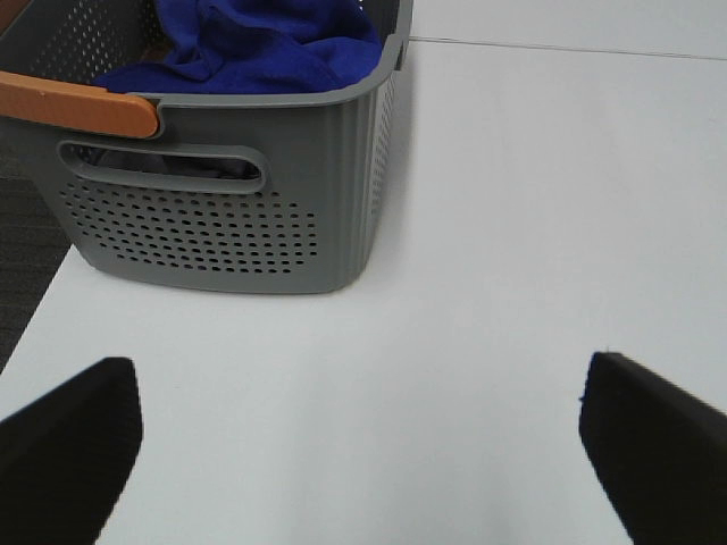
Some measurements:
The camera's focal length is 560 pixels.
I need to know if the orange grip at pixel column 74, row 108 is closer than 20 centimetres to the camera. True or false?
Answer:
False
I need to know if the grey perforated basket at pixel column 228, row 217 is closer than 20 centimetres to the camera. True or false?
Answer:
False
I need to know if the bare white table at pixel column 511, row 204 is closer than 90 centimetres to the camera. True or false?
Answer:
True
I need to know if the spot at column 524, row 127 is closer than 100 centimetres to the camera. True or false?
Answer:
True
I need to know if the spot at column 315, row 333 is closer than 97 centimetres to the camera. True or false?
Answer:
True
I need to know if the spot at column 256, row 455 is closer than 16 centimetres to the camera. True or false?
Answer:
False
